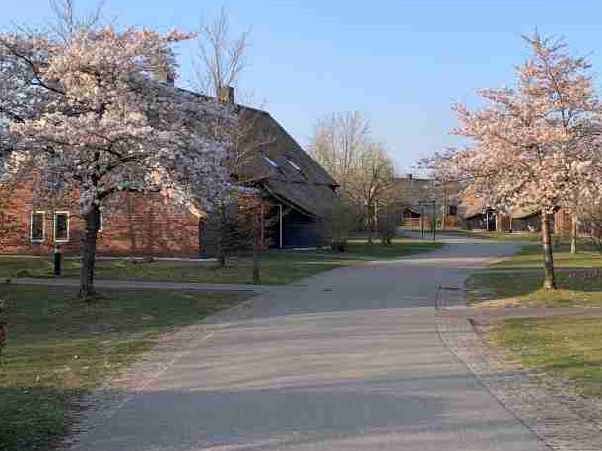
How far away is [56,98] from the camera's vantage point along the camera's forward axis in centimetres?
1663

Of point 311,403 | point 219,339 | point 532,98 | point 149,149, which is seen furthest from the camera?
point 532,98

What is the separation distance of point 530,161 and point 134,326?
1077cm

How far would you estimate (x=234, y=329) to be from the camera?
1371 cm

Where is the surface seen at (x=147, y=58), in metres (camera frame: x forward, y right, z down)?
(16.69, -3.35, -3.64)

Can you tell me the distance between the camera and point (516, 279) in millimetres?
25436

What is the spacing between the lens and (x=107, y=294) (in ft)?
61.5

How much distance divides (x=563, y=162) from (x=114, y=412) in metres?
14.2

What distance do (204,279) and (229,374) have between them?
14.9 meters

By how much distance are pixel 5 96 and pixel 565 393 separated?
41.3 ft

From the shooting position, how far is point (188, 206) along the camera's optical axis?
16.3 meters

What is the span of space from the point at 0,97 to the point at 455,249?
36679 mm

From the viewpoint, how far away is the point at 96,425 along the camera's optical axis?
7352mm

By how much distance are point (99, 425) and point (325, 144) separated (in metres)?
65.7

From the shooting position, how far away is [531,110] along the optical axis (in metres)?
19.5

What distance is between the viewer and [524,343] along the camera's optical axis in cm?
1247

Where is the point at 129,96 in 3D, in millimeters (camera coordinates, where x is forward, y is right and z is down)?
(16047, -3581, -2686)

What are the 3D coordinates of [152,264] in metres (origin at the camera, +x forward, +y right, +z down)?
(30.70, -5.88, 1.53)

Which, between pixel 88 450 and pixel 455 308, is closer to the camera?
pixel 88 450

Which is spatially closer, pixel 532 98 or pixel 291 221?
pixel 532 98

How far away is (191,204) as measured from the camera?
16.1m

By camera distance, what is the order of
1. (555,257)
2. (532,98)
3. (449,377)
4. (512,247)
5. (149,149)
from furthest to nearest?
1. (512,247)
2. (555,257)
3. (532,98)
4. (149,149)
5. (449,377)
